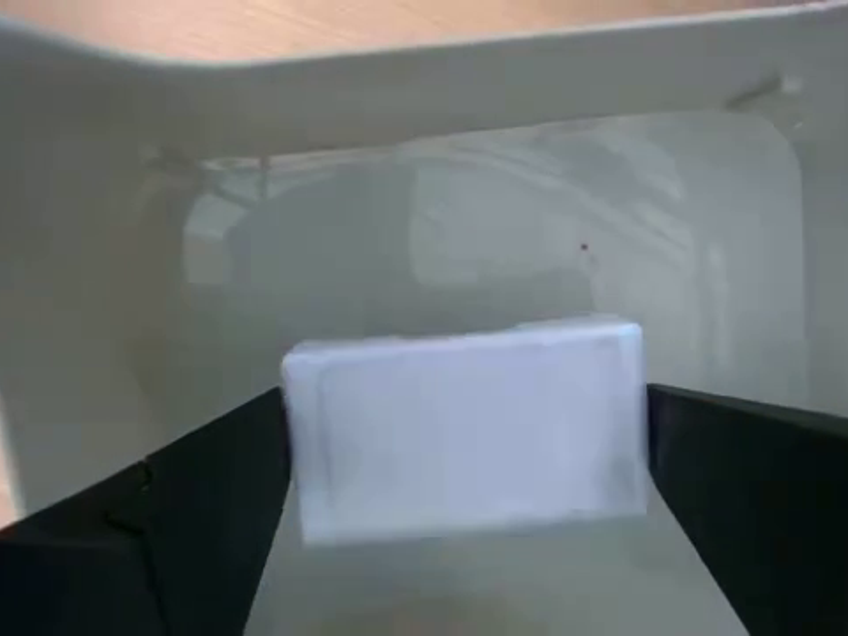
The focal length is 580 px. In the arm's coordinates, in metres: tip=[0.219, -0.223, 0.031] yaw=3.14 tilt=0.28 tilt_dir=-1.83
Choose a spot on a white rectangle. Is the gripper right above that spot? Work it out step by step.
White rectangle: at (465, 430)
Spot straight below the gripper: (473, 413)
Offset right in the picture ≈ -0.003 m
Offset up in the picture ≈ 0.000 m
Picture right, in the arm's axes = (cos(yaw), sin(yaw)) = (cos(3.14), sin(3.14)) = (-1.000, 0.002)
Picture up, in the arm's axes = (-sin(yaw), cos(yaw)) = (-0.002, -1.000)
Move = offset right × picture right + offset up × picture up = -0.003 × (-1.000, 0.002) + 0.000 × (-0.002, -1.000) = (0.003, 0.000) m
Goal = tip + move = (0.219, -0.223) + (0.003, 0.000) = (0.222, -0.223) m
Distance to move = √(0.003² + 0.000²) = 0.003 m
Lined up (within 0.02 m)? 0.003 < 0.02, so yes
